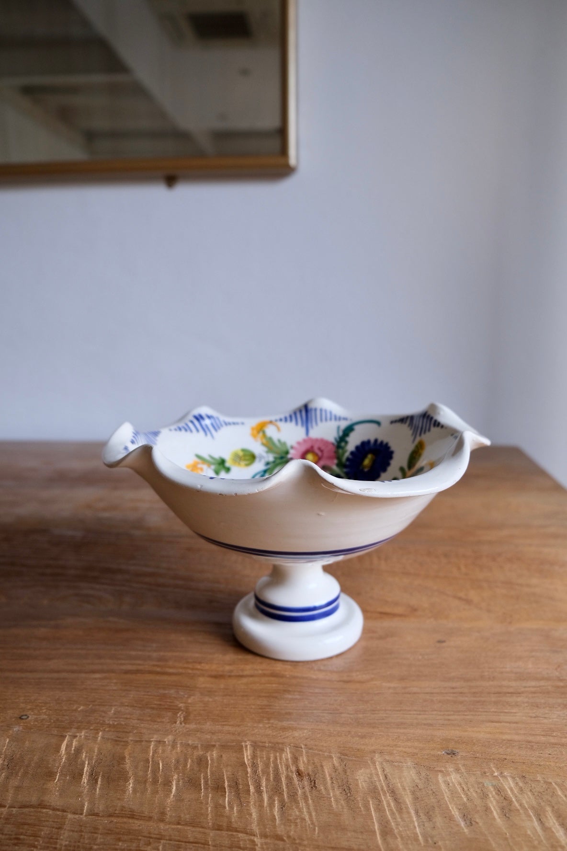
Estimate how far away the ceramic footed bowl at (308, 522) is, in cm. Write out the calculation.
Edge pixels: (107, 442), (488, 442)
True span ≈ 30.1 cm
Apparent span = 488 − 107 = 381 px
Focal length ≈ 640 px
Depth = focal length × true span / apparent span = 640 × 30.1 / 381 = 50.6 cm
